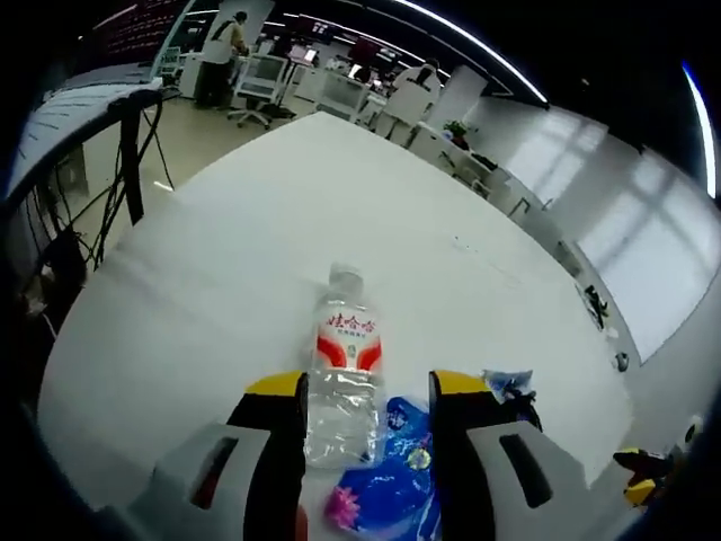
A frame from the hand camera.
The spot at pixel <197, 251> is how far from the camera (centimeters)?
19.7
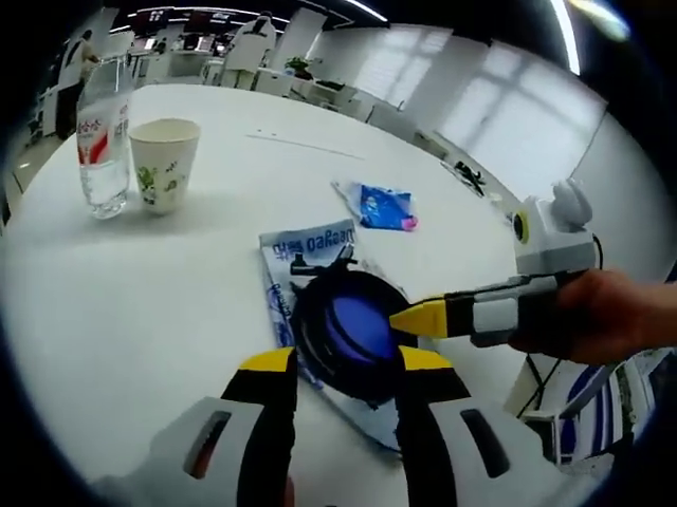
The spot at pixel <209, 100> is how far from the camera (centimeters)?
43.7
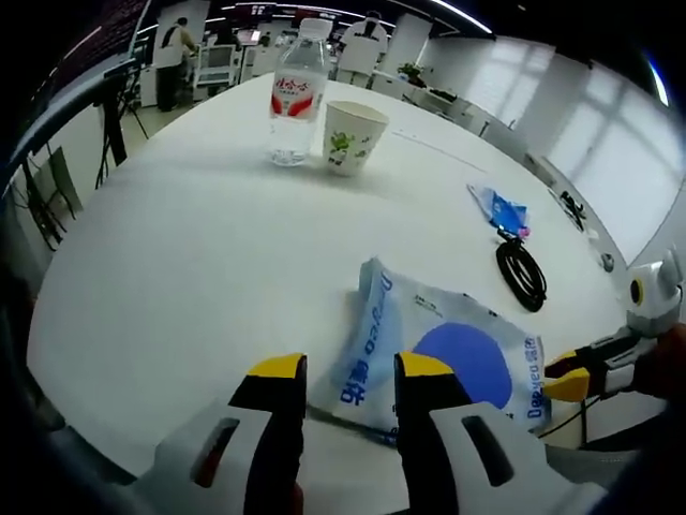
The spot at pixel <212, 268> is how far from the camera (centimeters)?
14.7
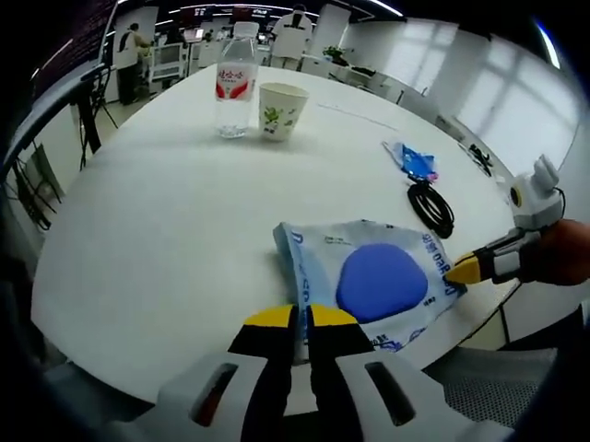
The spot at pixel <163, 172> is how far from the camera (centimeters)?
19.0
